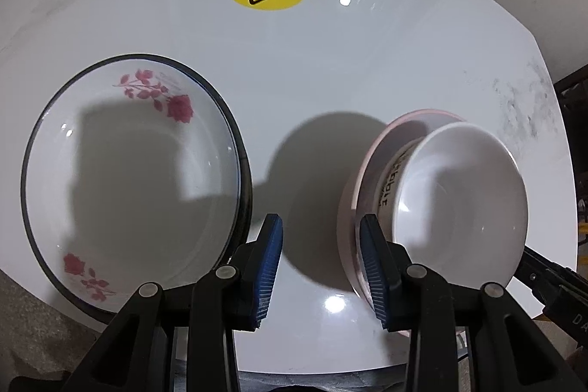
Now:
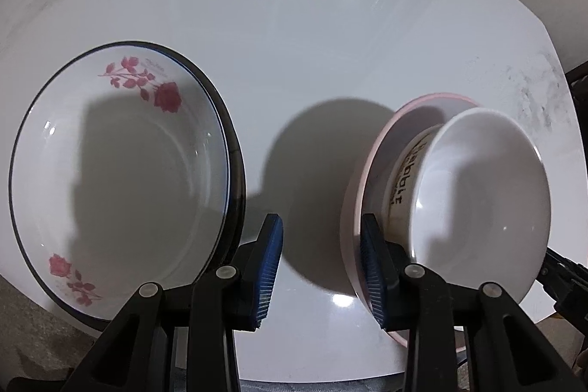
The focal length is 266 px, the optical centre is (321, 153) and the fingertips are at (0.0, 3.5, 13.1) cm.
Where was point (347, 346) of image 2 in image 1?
[343, 340]
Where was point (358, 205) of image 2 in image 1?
[353, 207]
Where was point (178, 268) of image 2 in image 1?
[187, 267]
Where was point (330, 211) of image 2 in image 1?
[329, 213]
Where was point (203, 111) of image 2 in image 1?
[214, 122]
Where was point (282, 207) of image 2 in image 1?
[282, 209]
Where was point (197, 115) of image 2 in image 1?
[208, 126]
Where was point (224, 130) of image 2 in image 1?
[234, 140]
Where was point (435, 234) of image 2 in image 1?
[416, 235]
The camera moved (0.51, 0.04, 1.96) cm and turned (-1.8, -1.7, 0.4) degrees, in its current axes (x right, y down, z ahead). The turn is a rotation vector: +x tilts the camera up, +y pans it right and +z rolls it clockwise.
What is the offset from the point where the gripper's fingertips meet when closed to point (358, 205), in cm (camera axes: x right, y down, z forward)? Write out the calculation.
In image 1: (353, 207)
Lens distortion: small
With the camera's turn undone = (353, 207) rotated by (1.8, 1.7, -0.4) degrees = (361, 198)
Shift in y = 198 - 205 = -7 px, too small to triangulate
Depth by eye ≈ 10.6 cm
Right of the camera = (x - centre x) × depth / focal length = (358 - 321) × 10.6 / 266 = 1.5 cm
Down from the camera = (y - centre y) × depth / focal length = (205 - 153) × 10.6 / 266 = 2.1 cm
From the fingertips = (right, down, depth) - fingertips = (1.5, 2.1, 10.6) - (0.0, 3.5, 13.1) = (1.5, -1.4, -2.5) cm
Between the fingers? no
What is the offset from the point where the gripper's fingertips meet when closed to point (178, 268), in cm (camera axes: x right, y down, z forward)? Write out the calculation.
In image 1: (187, 267)
Lens distortion: too large to triangulate
Depth by eye ≈ 14.0 cm
Right of the camera ≈ -9.1 cm
Down from the camera ≈ 7.3 cm
From the fingertips = (right, down, depth) - fingertips = (-9.1, 7.3, 14.0) - (0.0, 3.5, 13.1) = (-9.1, 3.8, 0.9) cm
Between the fingers? no
